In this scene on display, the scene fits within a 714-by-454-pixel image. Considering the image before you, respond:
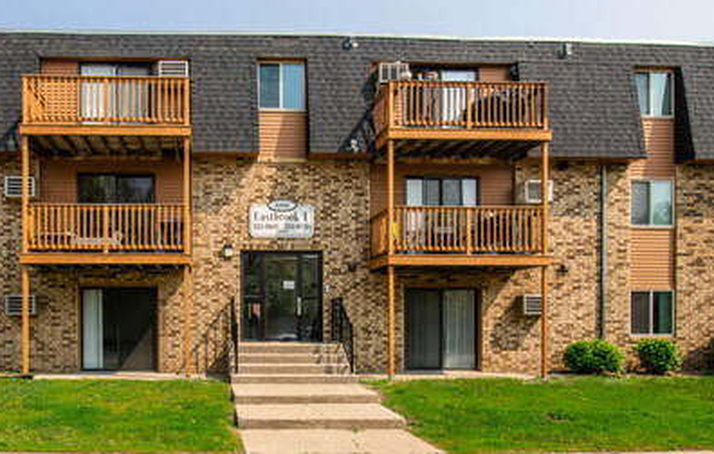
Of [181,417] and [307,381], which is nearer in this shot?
[181,417]

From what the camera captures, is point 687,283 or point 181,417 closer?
point 181,417

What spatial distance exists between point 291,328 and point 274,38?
23.6 ft

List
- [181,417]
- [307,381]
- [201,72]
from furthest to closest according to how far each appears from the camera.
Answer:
[201,72], [307,381], [181,417]

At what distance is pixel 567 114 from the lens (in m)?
16.3

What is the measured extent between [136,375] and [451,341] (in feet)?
25.7

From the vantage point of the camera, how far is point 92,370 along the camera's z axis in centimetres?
1382

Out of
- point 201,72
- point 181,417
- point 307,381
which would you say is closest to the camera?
point 181,417

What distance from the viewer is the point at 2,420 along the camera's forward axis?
8.18 metres

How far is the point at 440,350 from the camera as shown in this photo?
51.4ft

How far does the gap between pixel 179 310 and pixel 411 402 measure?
6301 millimetres

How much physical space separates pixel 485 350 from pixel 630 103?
721 centimetres

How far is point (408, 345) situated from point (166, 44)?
9.53 metres

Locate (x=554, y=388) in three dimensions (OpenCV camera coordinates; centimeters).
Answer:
(402, 336, 1298)

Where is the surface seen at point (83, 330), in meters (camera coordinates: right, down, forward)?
(-6.63, 2.50, 13.95)

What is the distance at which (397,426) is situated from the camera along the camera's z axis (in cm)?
916

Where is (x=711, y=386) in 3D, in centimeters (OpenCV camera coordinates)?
(746, 345, 1386)

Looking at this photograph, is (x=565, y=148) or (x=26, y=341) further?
(x=565, y=148)

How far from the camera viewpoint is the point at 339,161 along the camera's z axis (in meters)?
15.4

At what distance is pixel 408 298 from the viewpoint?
614 inches

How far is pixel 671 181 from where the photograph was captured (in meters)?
17.2

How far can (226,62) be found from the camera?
14.9 meters

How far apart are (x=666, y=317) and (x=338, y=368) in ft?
29.9
